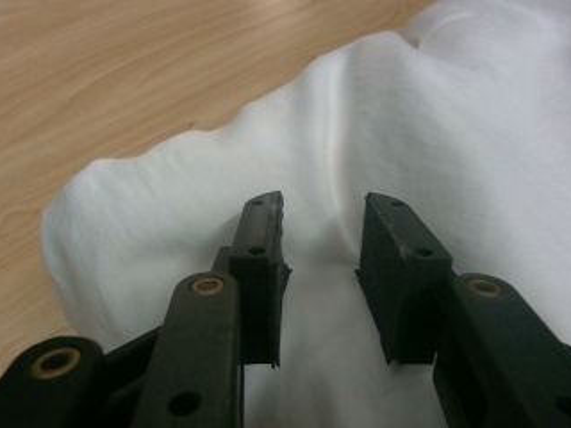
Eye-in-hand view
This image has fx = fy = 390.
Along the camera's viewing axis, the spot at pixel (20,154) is 206 millimetres out.
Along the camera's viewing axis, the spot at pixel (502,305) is 67 millimetres out.
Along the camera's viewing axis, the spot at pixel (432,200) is 142 millimetres out.
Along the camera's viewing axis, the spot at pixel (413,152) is 151 millimetres out.
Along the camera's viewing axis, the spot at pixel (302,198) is 144 millimetres out.
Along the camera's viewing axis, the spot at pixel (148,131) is 219 millimetres out.
